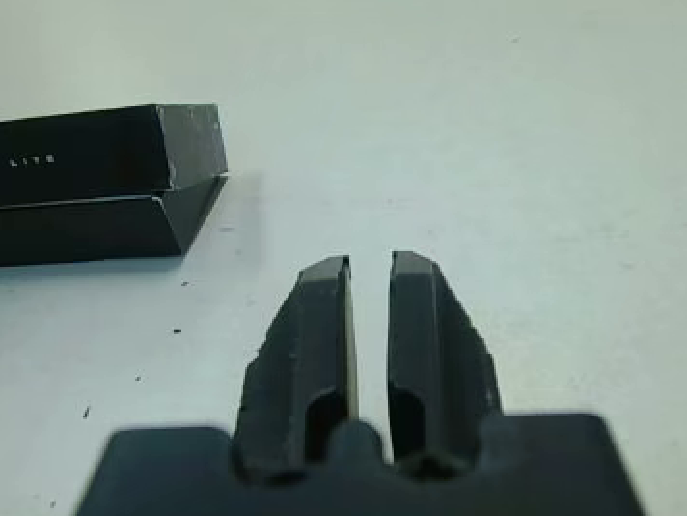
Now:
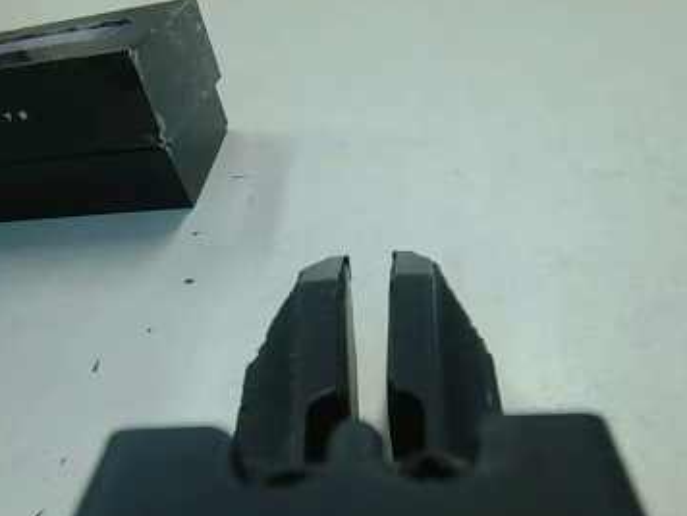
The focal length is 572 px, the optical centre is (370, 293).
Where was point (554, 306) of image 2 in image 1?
[517, 364]
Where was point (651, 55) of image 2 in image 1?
[616, 122]
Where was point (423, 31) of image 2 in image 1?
[407, 90]
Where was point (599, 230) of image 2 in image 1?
[561, 292]
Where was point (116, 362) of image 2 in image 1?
[106, 407]
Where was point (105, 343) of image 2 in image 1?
[96, 387]
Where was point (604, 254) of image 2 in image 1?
[565, 315]
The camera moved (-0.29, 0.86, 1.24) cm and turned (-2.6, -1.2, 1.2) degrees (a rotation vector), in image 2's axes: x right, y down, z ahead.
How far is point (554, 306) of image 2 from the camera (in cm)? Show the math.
Match in image 1: (517, 364)
Lens distortion: small
With the camera's turn undone = (517, 364) rotated by (2.6, 1.2, -1.2) degrees = (530, 335)
Parallax in y = 335 - 306 = 29 px
Pixels from centre = 335 - 293 = 42 px
Depth = (focal length · move down - pixels from centre · move ahead) / parallax = (572 · 0.86 - 42 · 1.24) / 29 = (491.92 - 52.08) / 29 = 439.84 / 29 = 15.2 cm
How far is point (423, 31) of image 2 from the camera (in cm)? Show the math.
Match in image 1: (407, 90)
Lens distortion: small
With the camera's turn undone = (407, 90) rotated by (2.6, 1.2, -1.2) degrees = (415, 59)
Parallax in y = 59 - 31 = 28 px
Pixels from centre = 59 - 293 = -234 px
Depth = (focal length · move down - pixels from centre · move ahead) / parallax = (572 · 0.86 - (-234) · 1.24) / 28 = (491.92 - (-290.16)) / 28 = 782.08 / 28 = 27.9 cm
